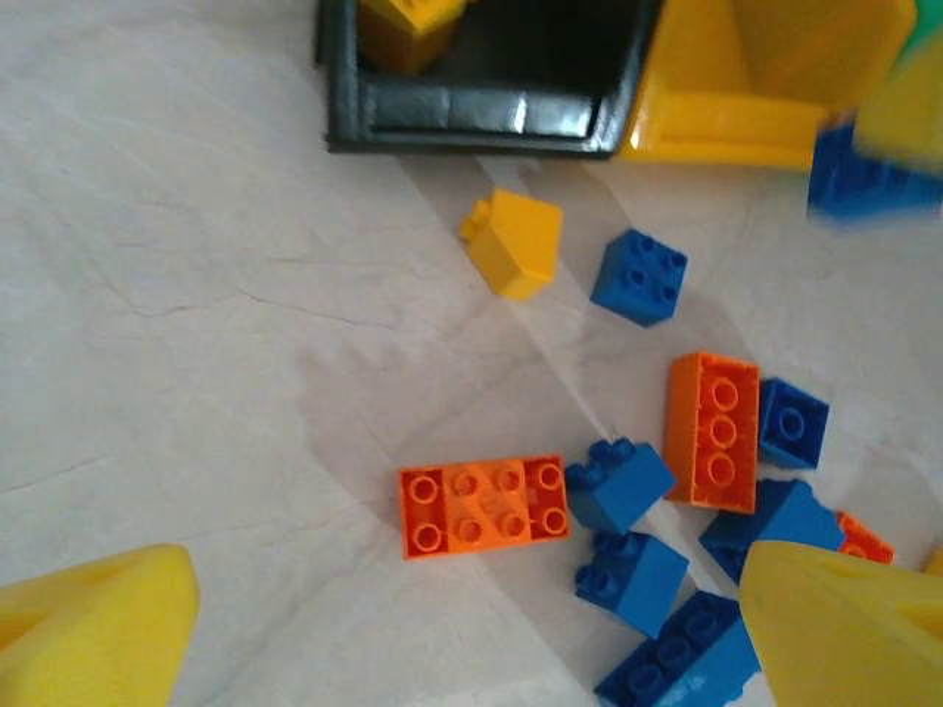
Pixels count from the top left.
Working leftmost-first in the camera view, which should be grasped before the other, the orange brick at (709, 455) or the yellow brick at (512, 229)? The yellow brick.
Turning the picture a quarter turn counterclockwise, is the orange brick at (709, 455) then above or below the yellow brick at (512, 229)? Above.
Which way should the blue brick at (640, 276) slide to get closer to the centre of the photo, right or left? Left.
